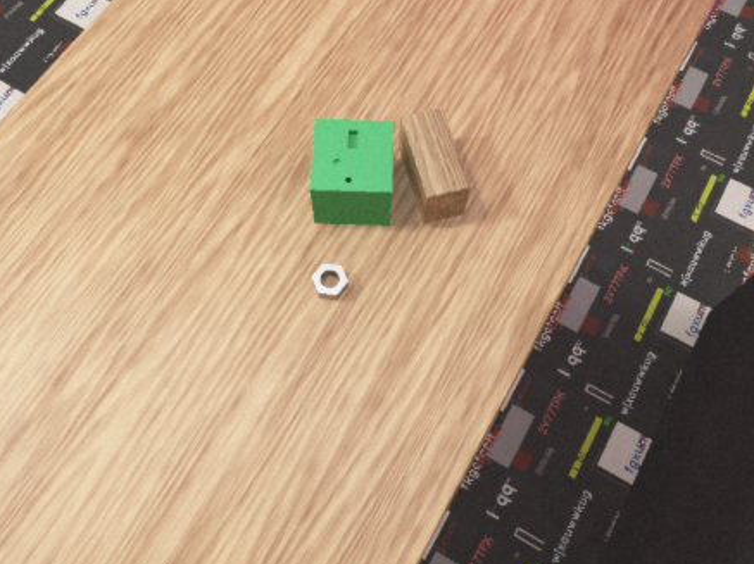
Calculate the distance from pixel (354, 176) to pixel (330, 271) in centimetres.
8 cm.
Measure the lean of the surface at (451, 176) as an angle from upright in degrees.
90 deg.
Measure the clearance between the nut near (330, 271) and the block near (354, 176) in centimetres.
4 cm.
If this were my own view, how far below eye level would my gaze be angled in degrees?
68 deg.
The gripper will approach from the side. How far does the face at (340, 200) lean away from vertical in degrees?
0 deg.
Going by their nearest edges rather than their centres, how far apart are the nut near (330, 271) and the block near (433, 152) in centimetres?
8 cm.
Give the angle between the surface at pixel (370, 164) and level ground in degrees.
0 deg.
